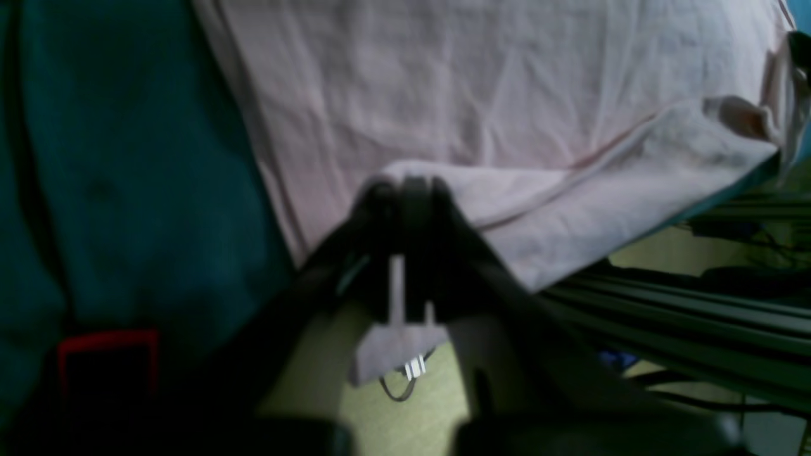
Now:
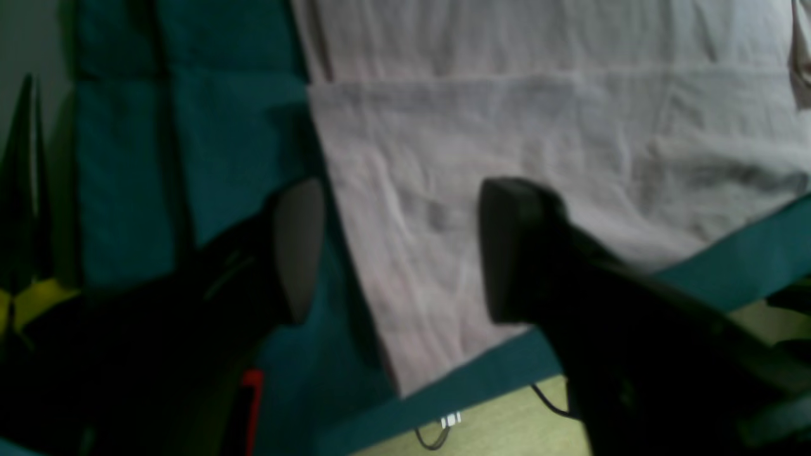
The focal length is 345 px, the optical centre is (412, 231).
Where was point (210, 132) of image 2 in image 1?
[47, 38]
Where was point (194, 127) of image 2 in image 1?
[23, 31]
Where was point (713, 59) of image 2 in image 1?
out of view
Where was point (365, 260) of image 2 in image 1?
[276, 194]
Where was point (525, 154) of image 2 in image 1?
[453, 71]
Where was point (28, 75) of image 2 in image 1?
out of view
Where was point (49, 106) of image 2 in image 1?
out of view
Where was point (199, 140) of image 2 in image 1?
[34, 48]
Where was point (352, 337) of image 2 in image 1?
[270, 282]
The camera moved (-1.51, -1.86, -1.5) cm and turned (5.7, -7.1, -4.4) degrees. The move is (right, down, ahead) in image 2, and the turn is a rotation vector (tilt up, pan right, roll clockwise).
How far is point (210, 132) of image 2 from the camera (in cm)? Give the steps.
Match in image 1: (47, 38)
Lens distortion: too large to triangulate
Depth by eye ≈ 14.6 cm
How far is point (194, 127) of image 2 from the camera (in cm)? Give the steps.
Match in image 1: (23, 31)
Lens distortion: too large to triangulate
Depth by eye ≈ 14.4 cm
